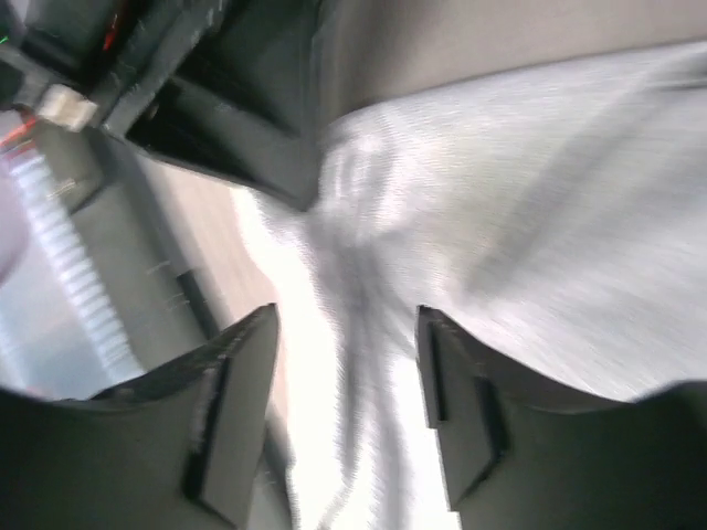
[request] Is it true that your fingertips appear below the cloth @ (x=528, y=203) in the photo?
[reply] yes
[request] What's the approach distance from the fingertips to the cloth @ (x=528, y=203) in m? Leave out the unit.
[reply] 0.027
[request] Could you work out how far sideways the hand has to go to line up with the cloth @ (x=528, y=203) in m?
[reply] right: 0.061
